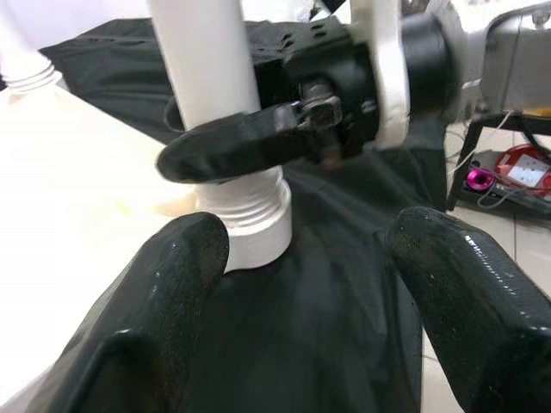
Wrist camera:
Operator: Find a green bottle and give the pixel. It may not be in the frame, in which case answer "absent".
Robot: absent
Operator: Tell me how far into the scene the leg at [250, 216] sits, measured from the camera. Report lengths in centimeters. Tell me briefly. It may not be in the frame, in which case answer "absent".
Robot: Looks like 19.1 centimeters.
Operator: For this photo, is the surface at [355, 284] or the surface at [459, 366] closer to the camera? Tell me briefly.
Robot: The closer one is the surface at [459, 366].
